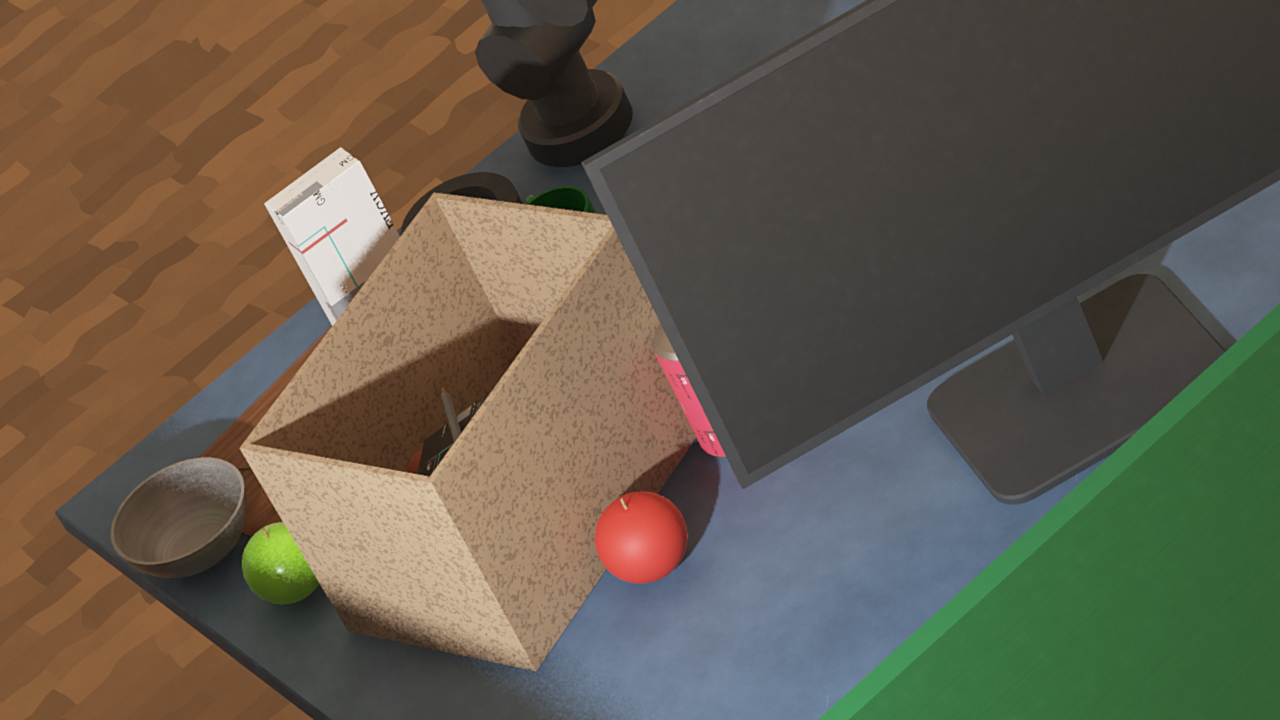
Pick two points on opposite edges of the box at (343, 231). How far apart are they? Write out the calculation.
Real size ≈ 9.1 cm
Endpoints: (296, 259), (384, 209)
Size in pixels = √((384 − 296)² + (259 − 209)²) = 101 px
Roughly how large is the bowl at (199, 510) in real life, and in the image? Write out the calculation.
Real size ≈ 12.2 cm
Endpoints: (117, 552), (245, 488)
Size in pixels = √((245 − 117)² + (552 − 488)²) = 143 px
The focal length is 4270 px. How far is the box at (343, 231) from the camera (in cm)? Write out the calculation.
Distance = focal length × real size / size in pixels = 4270 × 9.1 / 101 = 384.7 cm
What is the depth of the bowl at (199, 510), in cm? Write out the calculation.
Distance = focal length × real size / size in pixels = 4270 × 12.2 / 143 = 364.3 cm
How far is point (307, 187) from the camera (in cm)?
374.6
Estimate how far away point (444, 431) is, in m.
3.482
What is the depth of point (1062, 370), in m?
3.430
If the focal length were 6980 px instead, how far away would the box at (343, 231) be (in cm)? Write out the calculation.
Distance = focal length × real size / size in pixels = 6980 × 9.1 / 101 = 628.9 cm
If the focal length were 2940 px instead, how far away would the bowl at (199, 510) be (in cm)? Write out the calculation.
Distance = focal length × real size / size in pixels = 2940 × 12.2 / 143 = 250.8 cm
